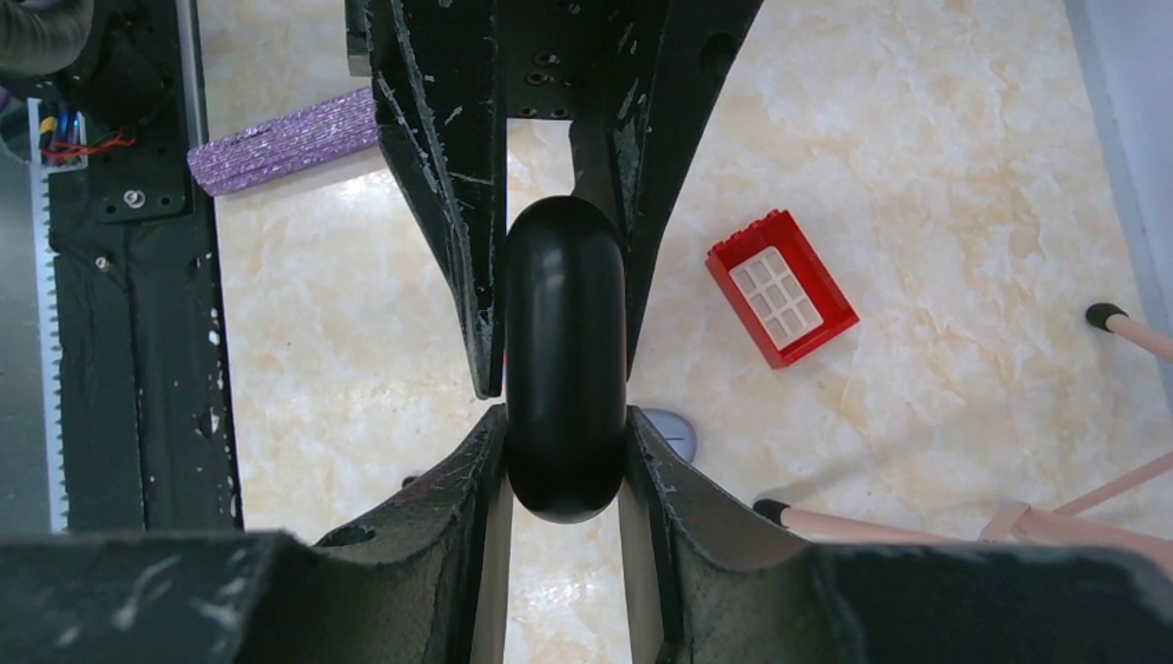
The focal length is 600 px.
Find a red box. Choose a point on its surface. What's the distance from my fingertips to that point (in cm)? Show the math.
Where the fingertips would meet: pixel (570, 419), depth ≈ 14.9 cm
Red box: pixel (775, 282), depth ≈ 45.9 cm
Ahead = object depth - fingertip depth = 45.9 - 14.9 = 31.0 cm
Right of the fingertips ≈ 14.8 cm
Down from the fingertips ≈ -6.1 cm
Distance = √(ahead² + right² + down²) = √(31.0² + 14.8² + (-6.1)²) = 34.9 cm
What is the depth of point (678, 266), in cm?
46.0
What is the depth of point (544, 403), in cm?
11.4
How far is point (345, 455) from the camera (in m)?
0.439
